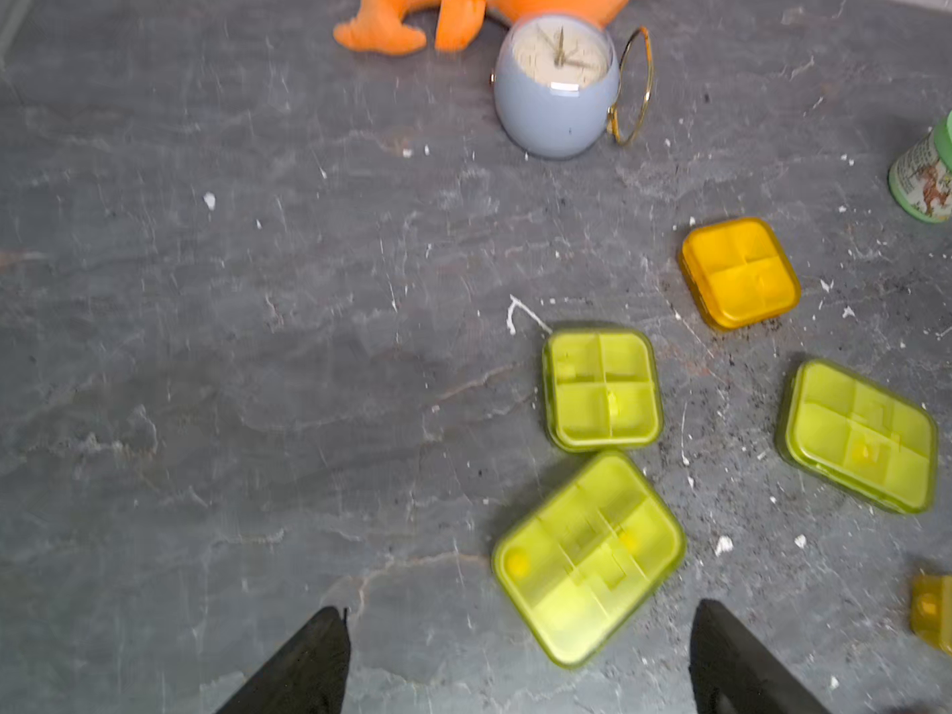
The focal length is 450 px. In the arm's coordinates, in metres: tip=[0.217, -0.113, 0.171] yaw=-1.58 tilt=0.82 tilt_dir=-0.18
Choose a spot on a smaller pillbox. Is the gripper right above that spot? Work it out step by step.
Smaller pillbox: at (603, 391)
Spot straight below the gripper: (469, 585)
Gap right in the picture ~ 0.073 m
Gap up in the picture ~ 0.098 m
Picture right, in the arm's axes = (cos(yaw), sin(yaw)) = (cos(-1.58), sin(-1.58)) = (-0.009, -1.000)
Picture up, in the arm's axes = (-sin(yaw), cos(yaw)) = (1.000, -0.009)
Move = gap right * picture right + gap up * picture up = 0.073 * (-0.009, -1.000) + 0.098 * (1.000, -0.009) = (0.097, -0.074) m
Target = tip + move = (0.217, -0.113) + (0.097, -0.074) = (0.314, -0.187) m
Distance to move = sqrt(0.097**2 + (-0.074)**2) = 0.122 m
Lined up (within 0.02 m)? 0.122 >= 0.02, so no
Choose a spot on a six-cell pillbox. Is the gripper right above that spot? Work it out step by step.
Six-cell pillbox: at (589, 556)
Spot straight below the gripper: (469, 585)
Gap right in the picture ~ 0.060 m
Gap up in the picture ~ 0.014 m
Picture right, in the arm's axes = (cos(yaw), sin(yaw)) = (cos(-1.58), sin(-1.58)) = (-0.009, -1.000)
Picture up, in the arm's axes = (-sin(yaw), cos(yaw)) = (1.000, -0.009)
Move = gap right * picture right + gap up * picture up = 0.060 * (-0.009, -1.000) + 0.014 * (1.000, -0.009) = (0.013, -0.060) m
Target = tip + move = (0.217, -0.113) + (0.013, -0.060) = (0.230, -0.173) m
Distance to move = sqrt(0.013**2 + (-0.060)**2) = 0.061 m
Lined up (within 0.02 m)? 0.061 >= 0.02, so no
